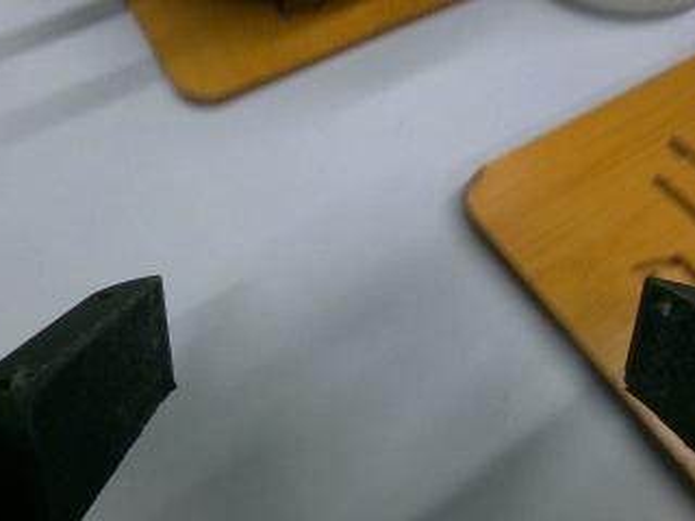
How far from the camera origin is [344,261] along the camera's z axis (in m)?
0.137

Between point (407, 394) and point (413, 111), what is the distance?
3.76 inches

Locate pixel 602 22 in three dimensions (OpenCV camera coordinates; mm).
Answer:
(99, -92, 179)

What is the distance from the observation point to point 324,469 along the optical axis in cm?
11.2

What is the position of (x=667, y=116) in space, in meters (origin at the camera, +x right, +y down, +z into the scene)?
(0.101, -0.046, 0.146)

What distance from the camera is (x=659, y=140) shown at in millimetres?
141

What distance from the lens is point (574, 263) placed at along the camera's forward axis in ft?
0.403

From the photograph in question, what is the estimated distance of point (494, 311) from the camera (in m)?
0.127

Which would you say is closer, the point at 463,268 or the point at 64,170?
the point at 463,268

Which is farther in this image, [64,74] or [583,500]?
[64,74]

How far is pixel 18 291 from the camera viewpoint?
0.137 meters

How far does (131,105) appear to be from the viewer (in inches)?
6.66

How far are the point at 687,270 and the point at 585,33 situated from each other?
105 millimetres

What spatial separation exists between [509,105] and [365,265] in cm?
7.9

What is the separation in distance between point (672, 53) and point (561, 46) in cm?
4.0

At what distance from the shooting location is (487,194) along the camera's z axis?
0.134 m

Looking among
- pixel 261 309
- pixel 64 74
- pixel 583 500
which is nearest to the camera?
pixel 583 500

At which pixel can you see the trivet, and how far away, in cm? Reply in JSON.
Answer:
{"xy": [659, 183], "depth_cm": 13.4}
